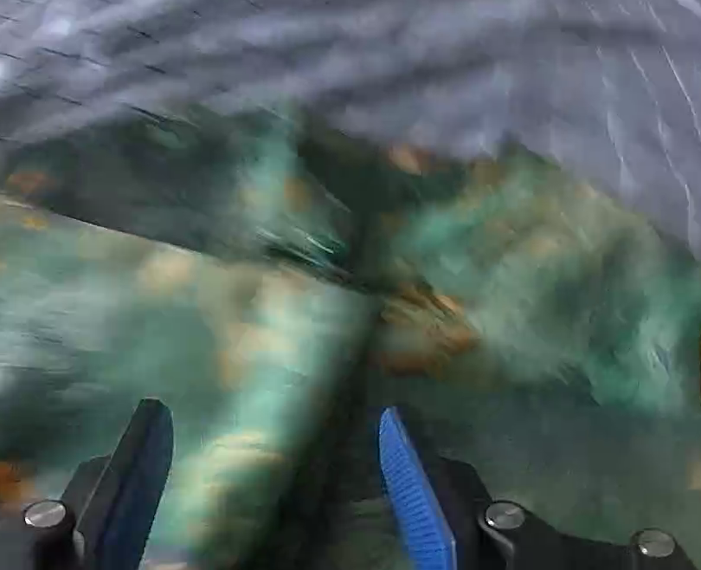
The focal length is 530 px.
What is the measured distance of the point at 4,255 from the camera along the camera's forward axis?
0.718 ft

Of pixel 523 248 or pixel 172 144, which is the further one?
pixel 172 144

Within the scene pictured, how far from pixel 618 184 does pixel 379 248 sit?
18.7 centimetres

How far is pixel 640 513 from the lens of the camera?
15.3cm

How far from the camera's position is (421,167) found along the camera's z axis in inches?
12.13

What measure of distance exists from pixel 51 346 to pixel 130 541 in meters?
0.14

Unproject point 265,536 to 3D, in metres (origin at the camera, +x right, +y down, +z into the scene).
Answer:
(-0.024, 0.077, 0.148)

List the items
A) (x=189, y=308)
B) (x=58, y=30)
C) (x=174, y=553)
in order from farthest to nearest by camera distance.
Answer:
1. (x=58, y=30)
2. (x=189, y=308)
3. (x=174, y=553)

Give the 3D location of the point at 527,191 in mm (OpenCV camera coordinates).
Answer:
(96, -48, 270)

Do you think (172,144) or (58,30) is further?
(58,30)

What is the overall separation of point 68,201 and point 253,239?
10.9 cm

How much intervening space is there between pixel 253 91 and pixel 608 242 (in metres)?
0.27

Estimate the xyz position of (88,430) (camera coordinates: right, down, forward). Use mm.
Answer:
(-92, 54, 169)

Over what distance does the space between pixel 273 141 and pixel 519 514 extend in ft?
0.84

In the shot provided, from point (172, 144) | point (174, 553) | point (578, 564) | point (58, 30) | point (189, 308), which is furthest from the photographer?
point (58, 30)

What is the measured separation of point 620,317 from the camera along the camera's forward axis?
22.1 cm

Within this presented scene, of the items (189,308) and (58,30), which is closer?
(189,308)

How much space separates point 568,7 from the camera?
1.821 feet

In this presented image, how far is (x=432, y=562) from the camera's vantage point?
3.04 inches

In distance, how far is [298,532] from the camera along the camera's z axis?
0.495 feet

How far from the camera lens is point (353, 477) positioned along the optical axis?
6.60 inches

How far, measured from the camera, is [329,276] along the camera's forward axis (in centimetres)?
24.7

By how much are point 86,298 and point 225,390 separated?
0.259 ft
